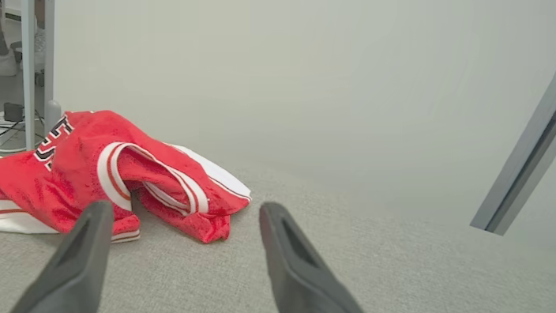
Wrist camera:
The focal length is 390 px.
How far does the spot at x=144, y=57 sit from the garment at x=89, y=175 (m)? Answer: Approx. 0.631 m.
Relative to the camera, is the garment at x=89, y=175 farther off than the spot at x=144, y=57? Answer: No.
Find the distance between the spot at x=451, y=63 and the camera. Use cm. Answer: Approx. 74.5 cm.
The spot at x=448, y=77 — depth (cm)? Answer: Approx. 75.3 cm.
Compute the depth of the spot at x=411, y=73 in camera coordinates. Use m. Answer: Approx. 0.761 m.
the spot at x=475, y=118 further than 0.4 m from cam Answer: Yes.
